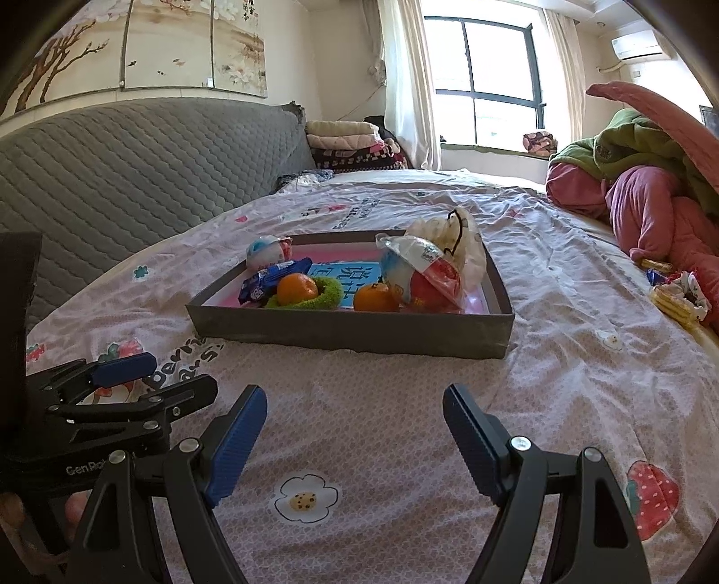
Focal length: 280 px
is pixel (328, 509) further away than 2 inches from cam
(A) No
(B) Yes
B
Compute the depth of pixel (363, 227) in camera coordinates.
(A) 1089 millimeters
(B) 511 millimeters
B
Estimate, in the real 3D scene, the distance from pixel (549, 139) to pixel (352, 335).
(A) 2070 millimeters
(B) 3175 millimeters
B
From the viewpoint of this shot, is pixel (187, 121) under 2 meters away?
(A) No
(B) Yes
B
